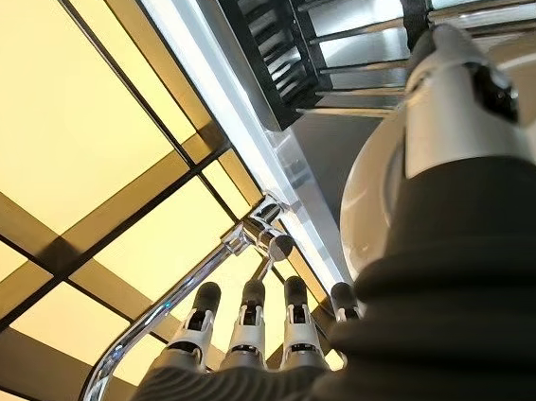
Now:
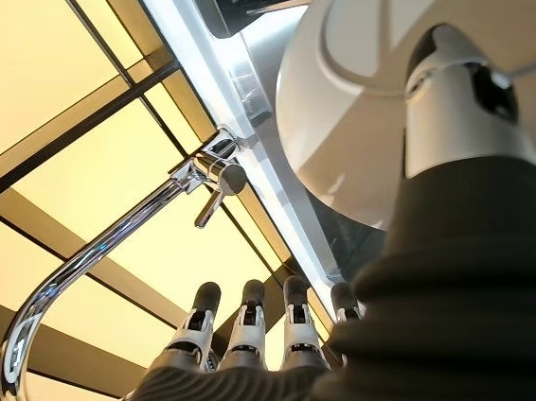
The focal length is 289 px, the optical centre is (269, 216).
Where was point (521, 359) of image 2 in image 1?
on the gripper
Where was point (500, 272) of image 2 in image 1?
on the gripper
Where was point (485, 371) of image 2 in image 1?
on the gripper
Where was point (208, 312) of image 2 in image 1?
on the gripper
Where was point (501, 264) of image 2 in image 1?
on the gripper
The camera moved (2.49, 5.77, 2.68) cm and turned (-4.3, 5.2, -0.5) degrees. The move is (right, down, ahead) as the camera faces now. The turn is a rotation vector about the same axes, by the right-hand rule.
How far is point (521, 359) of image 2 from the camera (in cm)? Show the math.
Same point in image 1: it moves with the camera, so can't triangulate
Depth ~ 3.9 cm
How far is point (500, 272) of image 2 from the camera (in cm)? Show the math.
Same point in image 1: it moves with the camera, so can't triangulate
Depth ~ 4.2 cm
